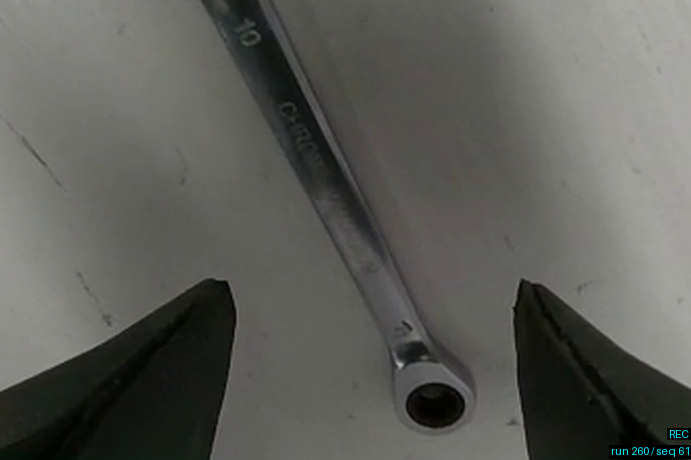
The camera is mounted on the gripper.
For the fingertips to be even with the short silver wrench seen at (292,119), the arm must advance 2.9 cm.
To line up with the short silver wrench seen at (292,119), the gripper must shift left.
